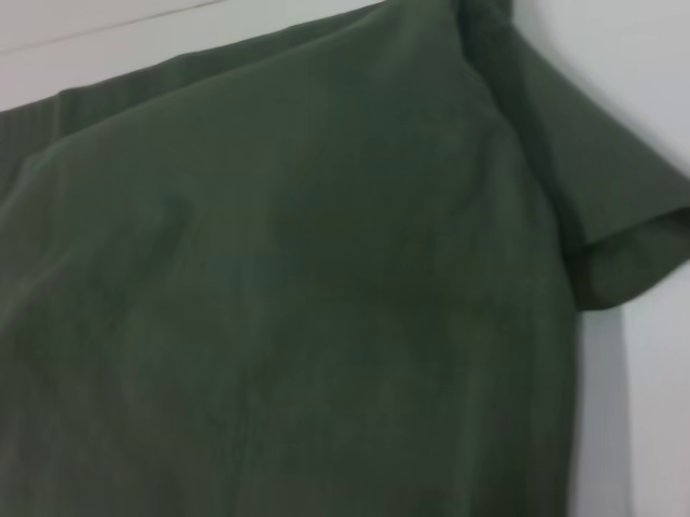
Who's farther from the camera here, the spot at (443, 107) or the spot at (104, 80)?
spot at (104, 80)
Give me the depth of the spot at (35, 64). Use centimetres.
40.6
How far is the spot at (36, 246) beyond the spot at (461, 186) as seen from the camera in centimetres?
9.8
